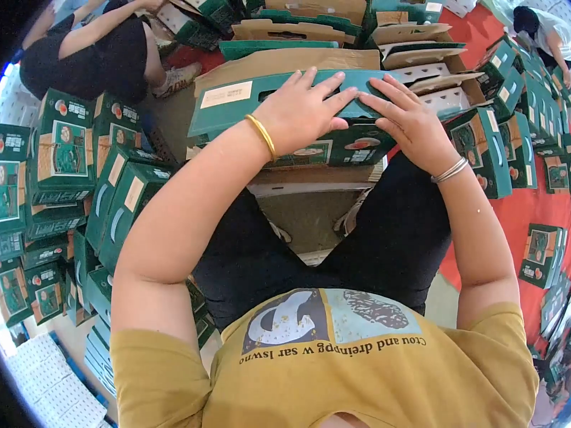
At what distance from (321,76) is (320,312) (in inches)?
12.39

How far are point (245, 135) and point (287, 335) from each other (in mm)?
208

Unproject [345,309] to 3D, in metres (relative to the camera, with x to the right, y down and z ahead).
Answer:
(0.065, 0.106, 0.222)

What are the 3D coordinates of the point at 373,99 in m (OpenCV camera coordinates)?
(0.109, -0.148, 0.239)

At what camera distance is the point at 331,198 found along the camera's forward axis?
2.469 feet

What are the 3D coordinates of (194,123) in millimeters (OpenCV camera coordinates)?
(-135, -130, 284)

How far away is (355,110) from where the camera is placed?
0.818 feet

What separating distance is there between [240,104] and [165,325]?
0.941 feet

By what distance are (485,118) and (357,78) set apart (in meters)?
0.58

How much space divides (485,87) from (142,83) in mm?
1444

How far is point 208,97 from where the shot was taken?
293mm

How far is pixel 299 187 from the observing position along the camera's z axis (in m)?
0.51

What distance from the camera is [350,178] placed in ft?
1.60

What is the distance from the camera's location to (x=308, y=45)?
0.43 metres

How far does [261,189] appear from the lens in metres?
0.51

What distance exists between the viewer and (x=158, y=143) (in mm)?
773

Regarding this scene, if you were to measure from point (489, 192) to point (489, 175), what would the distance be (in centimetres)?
5.9

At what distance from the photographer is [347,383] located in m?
0.15
